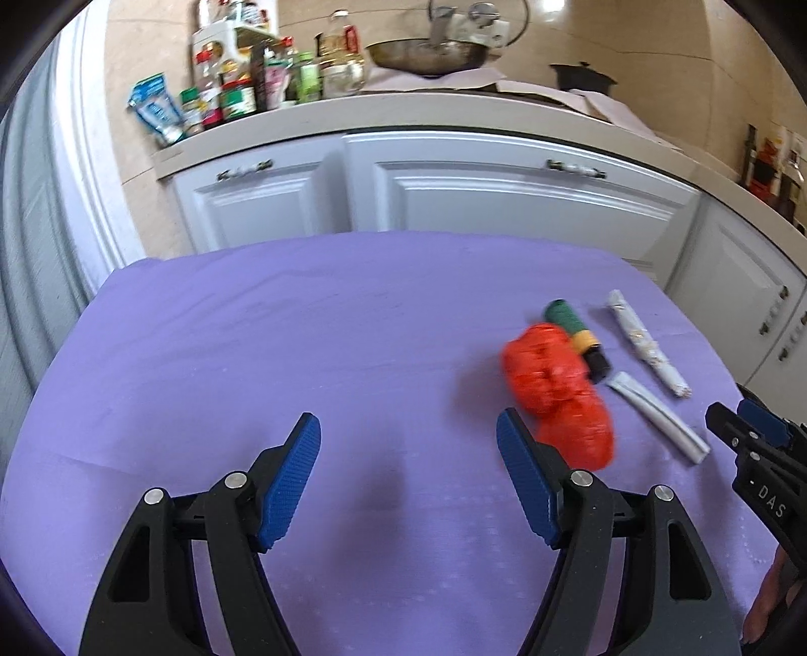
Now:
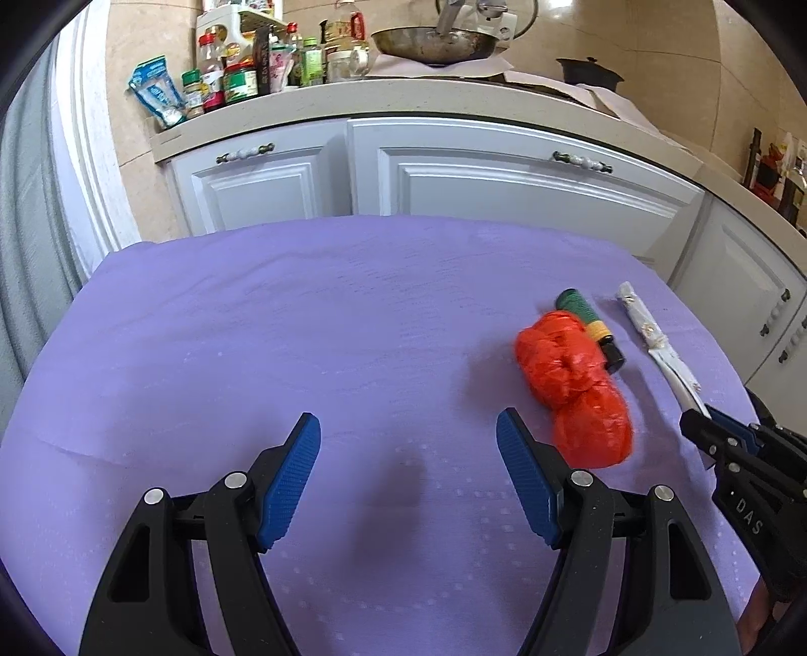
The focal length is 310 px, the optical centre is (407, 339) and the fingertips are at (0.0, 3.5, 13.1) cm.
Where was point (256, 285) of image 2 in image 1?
[254, 303]
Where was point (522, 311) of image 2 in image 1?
[510, 323]
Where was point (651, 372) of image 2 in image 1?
[640, 378]
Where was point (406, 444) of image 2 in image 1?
[395, 452]
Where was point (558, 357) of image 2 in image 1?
[539, 369]
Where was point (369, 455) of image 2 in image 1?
[362, 462]
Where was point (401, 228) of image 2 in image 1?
[393, 244]
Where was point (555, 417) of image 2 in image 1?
[540, 424]
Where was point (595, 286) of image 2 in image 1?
[586, 295]
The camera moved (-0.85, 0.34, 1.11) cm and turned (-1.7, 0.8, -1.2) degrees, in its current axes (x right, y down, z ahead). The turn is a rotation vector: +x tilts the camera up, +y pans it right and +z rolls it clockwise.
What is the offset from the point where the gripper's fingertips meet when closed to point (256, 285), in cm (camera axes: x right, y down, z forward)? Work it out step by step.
Match in image 1: (254, 303)
Lens distortion: small
Without the rotation = (254, 303) rotated by (1.7, -0.8, 1.2) degrees = (249, 290)
Disparity in x = 249 - 256 = -7 px, too small to triangulate
Depth by eye ≈ 24.5 cm
Right of the camera ≈ -13.2 cm
Down from the camera ≈ -4.7 cm
From the fingertips = (right, down, depth) - fingertips = (-13.2, -4.7, 24.5) - (0.0, 3.5, 13.1) = (-13.2, -8.2, 11.4) cm
Would closing now pinch that exact spot? no
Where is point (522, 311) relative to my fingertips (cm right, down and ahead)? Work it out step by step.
Match in image 1: (510, 323)
Lens distortion: too large to triangulate
Depth by eye ≈ 22.4 cm
Right of the camera ≈ 8.7 cm
Down from the camera ≈ -2.1 cm
From the fingertips = (right, down, depth) - fingertips = (8.7, -2.1, 22.4) - (0.0, 3.5, 13.1) = (8.7, -5.6, 9.3) cm
Would closing now pinch that exact spot? no
